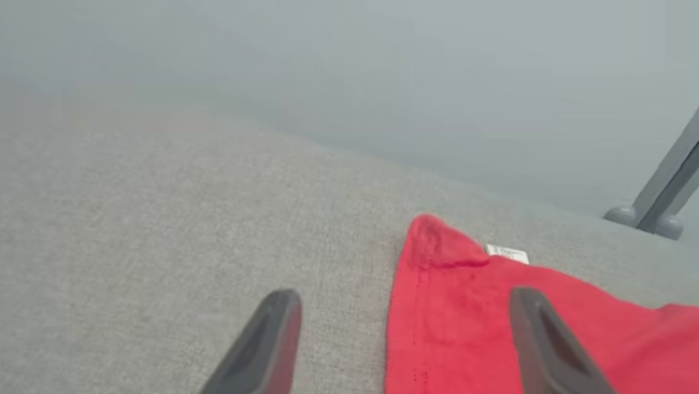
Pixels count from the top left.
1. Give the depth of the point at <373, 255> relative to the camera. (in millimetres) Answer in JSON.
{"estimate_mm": 272}
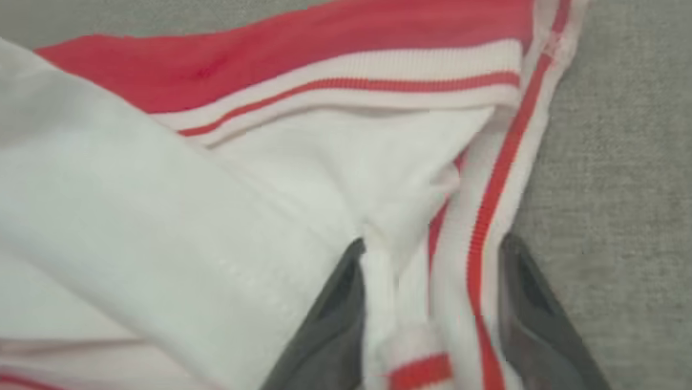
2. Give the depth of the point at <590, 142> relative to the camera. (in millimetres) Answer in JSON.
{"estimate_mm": 98}
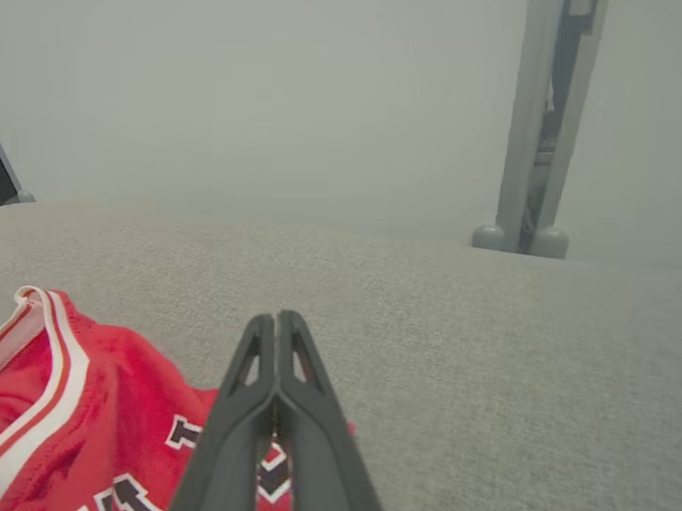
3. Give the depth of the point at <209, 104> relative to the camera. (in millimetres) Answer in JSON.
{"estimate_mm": 671}
